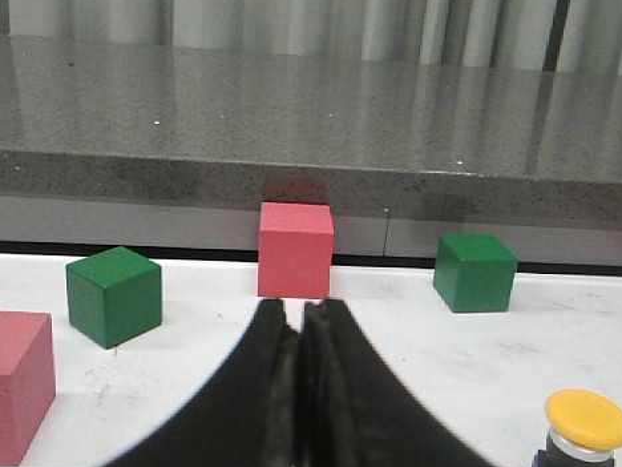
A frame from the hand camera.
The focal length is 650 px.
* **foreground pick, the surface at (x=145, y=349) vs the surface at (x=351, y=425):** surface at (x=351, y=425)
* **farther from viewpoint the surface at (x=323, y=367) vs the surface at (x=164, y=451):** surface at (x=323, y=367)
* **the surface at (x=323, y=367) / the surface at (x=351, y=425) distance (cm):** 2.1
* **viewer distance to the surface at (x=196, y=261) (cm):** 59.6
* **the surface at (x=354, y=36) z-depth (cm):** 117.3
